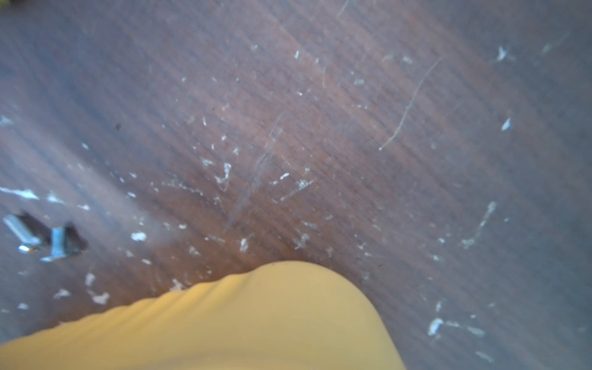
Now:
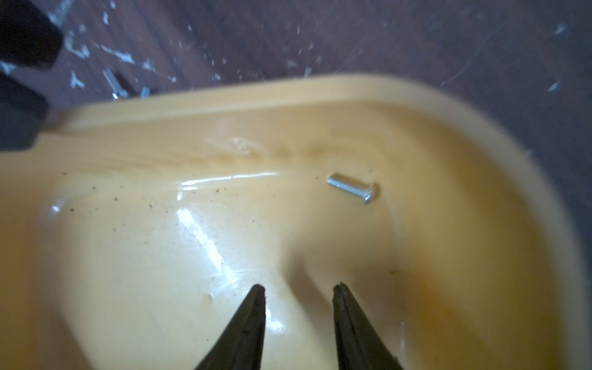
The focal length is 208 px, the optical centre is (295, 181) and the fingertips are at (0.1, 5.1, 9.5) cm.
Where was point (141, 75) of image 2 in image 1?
[50, 210]
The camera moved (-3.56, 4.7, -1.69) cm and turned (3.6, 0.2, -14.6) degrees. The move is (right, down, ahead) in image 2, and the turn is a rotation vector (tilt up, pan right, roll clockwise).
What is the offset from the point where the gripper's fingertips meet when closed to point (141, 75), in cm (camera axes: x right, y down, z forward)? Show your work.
Same point in image 1: (50, 210)
Lens distortion: small
Corrected for the turn = (50, 210) rotated by (-3.6, -0.2, 14.6) degrees = (47, 160)
Parallax in x = 47 - 141 = -94 px
Pixels from centre = 47 - 295 = -248 px
Depth = (focal length * move right - pixels from centre * move ahead) / parallax = (208 * (-3.56) - (-248) * (-1.69)) / (-94) = (-740.48 - 419.12) / (-94) = -1159.6 / (-94) = 12.3 cm
Right of the camera: about -9.2 cm
Down from the camera: about -5.9 cm
From the fingertips = (right, down, depth) - fingertips = (-9.2, -5.9, 12.3) - (0.1, 5.1, 9.5) = (-9.3, -11.0, 2.8) cm
Would the fingertips close on that exact spot? no
